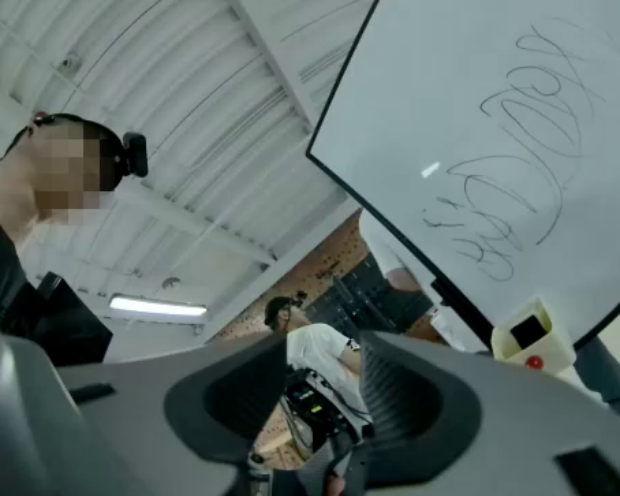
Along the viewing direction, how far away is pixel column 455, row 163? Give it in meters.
Maybe 0.34 m.
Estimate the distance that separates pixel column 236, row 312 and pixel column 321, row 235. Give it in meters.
Around 1.79 m.
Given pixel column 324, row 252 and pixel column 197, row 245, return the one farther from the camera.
Pixel column 324, row 252 sits farther back.
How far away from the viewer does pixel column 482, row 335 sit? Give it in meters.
It's 0.35 m away.
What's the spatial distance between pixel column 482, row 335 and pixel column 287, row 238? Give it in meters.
They're about 2.90 m apart.
